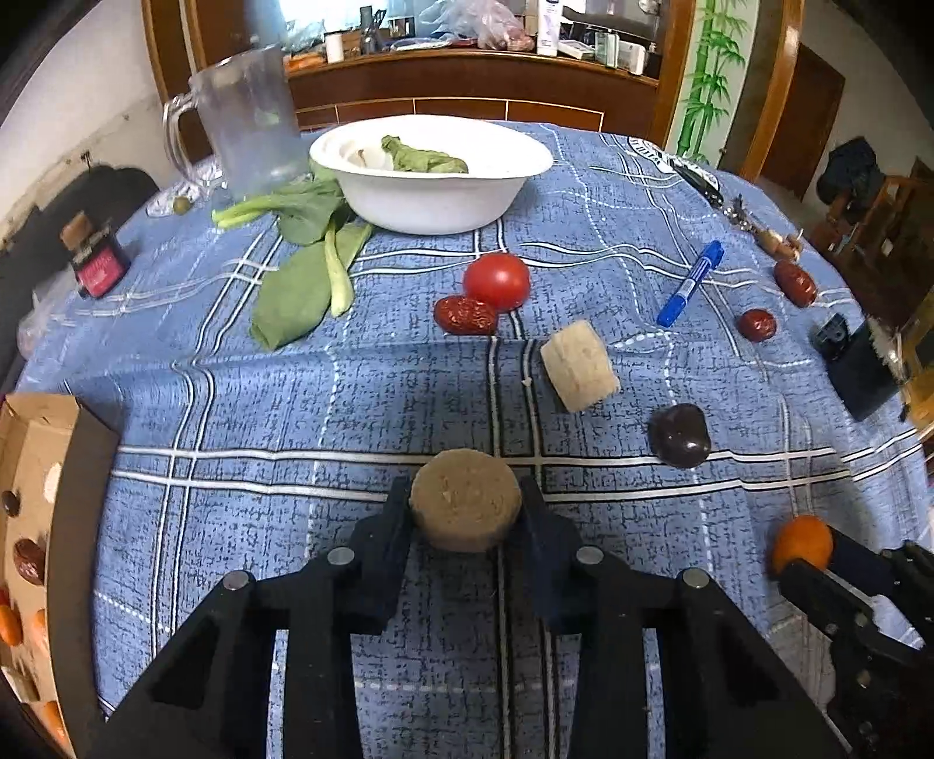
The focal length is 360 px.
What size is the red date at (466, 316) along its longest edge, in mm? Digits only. 30
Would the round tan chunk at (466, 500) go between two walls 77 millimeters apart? Yes.
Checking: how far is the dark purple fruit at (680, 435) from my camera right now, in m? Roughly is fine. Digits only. 0.12
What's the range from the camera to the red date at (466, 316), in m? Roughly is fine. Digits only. 0.16
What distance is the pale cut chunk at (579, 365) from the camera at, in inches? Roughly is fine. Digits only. 5
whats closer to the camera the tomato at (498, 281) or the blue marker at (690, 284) tomato
